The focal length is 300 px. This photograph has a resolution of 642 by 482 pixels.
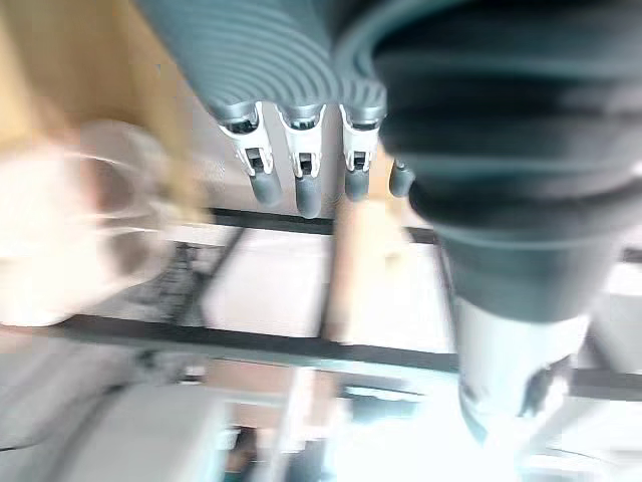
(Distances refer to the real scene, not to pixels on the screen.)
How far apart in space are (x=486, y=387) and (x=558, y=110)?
0.335ft

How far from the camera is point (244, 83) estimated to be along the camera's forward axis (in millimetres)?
71

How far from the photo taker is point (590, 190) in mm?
58

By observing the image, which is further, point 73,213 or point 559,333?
point 73,213

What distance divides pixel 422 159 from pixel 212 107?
0.059m

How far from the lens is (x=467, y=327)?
0.306ft

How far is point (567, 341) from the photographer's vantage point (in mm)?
88

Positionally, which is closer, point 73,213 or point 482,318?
point 482,318

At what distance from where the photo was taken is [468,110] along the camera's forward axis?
0.053m

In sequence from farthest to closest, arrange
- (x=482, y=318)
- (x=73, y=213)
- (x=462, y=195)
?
(x=73, y=213)
(x=482, y=318)
(x=462, y=195)

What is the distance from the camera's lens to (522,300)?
0.226 ft

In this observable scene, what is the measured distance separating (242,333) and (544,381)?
308 millimetres

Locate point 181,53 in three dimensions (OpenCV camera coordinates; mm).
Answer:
(-31, -41, 63)

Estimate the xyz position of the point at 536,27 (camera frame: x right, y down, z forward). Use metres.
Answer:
(0.030, -0.032, 0.044)

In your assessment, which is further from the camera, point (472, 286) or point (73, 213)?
point (73, 213)

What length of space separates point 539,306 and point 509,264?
12 mm

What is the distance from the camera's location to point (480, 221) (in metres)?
0.062

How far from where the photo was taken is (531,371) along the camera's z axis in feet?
0.322

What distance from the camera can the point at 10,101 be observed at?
27.2cm

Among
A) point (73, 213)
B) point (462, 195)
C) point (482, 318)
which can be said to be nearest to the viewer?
point (462, 195)

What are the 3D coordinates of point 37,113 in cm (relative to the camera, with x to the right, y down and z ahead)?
(-29.1, -13.4, 29.9)

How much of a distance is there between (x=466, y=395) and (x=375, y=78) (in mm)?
127

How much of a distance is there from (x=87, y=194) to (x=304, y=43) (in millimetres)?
388
